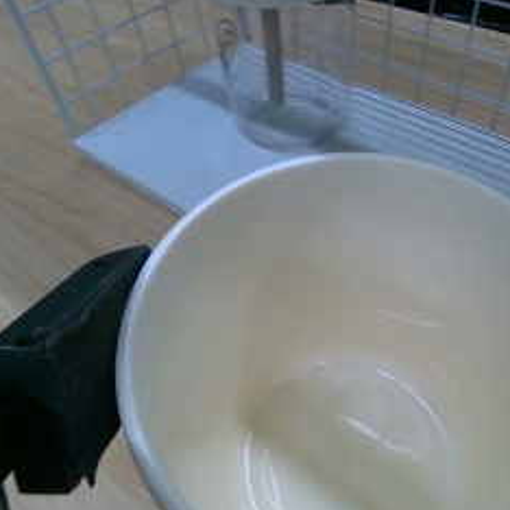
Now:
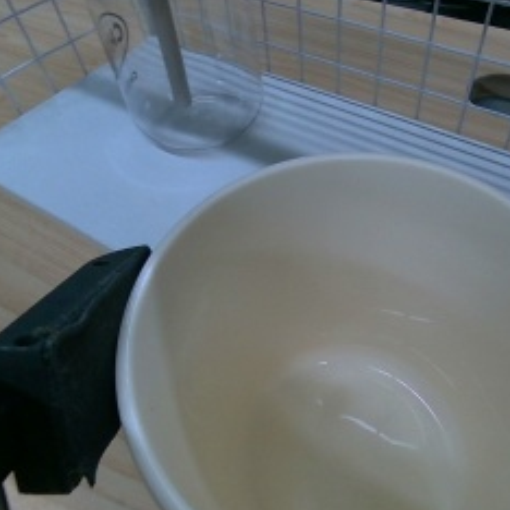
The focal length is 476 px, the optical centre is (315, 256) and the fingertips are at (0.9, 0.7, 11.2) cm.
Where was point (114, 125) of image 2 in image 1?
[212, 120]
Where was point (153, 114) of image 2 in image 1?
[248, 112]
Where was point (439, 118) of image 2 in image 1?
out of view
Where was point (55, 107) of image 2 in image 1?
[157, 102]
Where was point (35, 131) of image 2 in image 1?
[141, 122]
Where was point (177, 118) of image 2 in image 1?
[269, 117]
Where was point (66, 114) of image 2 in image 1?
[167, 108]
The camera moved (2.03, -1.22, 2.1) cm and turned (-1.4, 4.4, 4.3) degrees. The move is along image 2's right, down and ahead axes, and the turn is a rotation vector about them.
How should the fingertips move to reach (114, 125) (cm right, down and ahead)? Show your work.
In image 1: (212, 120)
Lens distortion: small
Without the rotation = (212, 120) rotated by (1.4, -4.4, -4.3) degrees = (161, 114)
Disparity in x = 161 - 114 = 47 px
Pixels from centre = 161 - 315 = -154 px
Depth = (focal length × move right - pixels from centre × move ahead) / disparity = (476 × 2.03 - (-154) × 2.1) / 47 = (966.28 - (-323.4)) / 47 = 1289.68 / 47 = 27.4 cm
Right of the camera = (x - centre x) × depth / focal length = (114 - 315) × 27.4 / 476 = -11.6 cm
Down from the camera = (y - centre y) × depth / focal length = (125 - 256) × 27.4 / 476 = -7.5 cm
From the fingertips = (right, down, depth) - fingertips = (-11.6, -7.5, 27.4) - (0.9, 0.7, 11.2) = (-12.5, -8.2, 16.2) cm
Between the fingers? no
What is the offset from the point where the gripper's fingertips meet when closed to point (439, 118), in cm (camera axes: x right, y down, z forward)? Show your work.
In image 1: out of view, so can't triangulate
Estimated depth ≈ 28.7 cm
Right of the camera = (x - centre x) × depth / focal length = (439 - 315) × 28.7 / 476 = 7.5 cm
Down from the camera = (y - centre y) × depth / focal length = (118 - 256) × 28.7 / 476 = -8.3 cm
From the fingertips = (right, down, depth) - fingertips = (7.5, -8.3, 28.7) - (0.9, 0.7, 11.2) = (6.6, -9.0, 17.5) cm
Between the fingers? no
